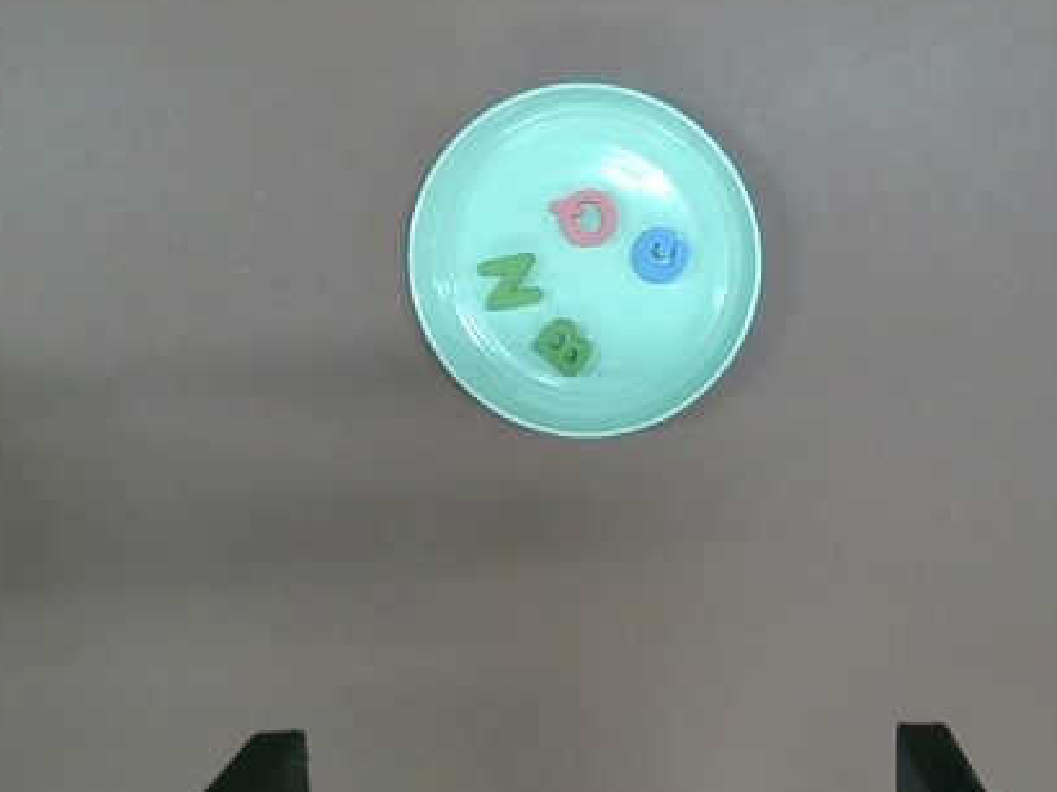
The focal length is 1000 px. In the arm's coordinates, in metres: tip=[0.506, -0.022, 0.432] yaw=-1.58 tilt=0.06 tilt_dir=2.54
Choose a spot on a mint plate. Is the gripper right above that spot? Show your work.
Mint plate: pixel (663, 370)
Spot straight below the gripper: (667, 362)
Gap right in the image ≈ -0.002 m
Gap up in the image ≈ -0.004 m
Image right, in the arm's axes = (cos(yaw), sin(yaw)) = (cos(-1.58), sin(-1.58)) = (-0.009, -1.000)
Image up, in the arm's axes = (-sin(yaw), cos(yaw)) = (1.000, -0.009)
Move = gap right × image right + gap up × image up = -0.002 × (-0.009, -1.000) + (-0.004) × (1.000, -0.009) = (-0.004, 0.002) m
New position = tip + move = (0.506, -0.022) + (-0.004, 0.002) = (0.502, -0.020) m
Length of the move = √((-0.004)² + 0.002²) = 0.004 m
Lined up (within 0.02 m)? 0.004 < 0.02, so yes
